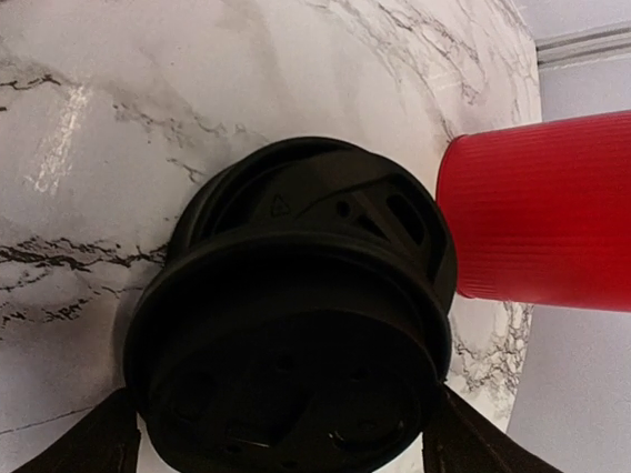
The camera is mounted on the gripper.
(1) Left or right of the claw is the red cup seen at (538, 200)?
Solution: right
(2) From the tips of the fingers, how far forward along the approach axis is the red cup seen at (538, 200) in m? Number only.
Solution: 0.080
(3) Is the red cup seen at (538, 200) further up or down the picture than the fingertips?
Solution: up
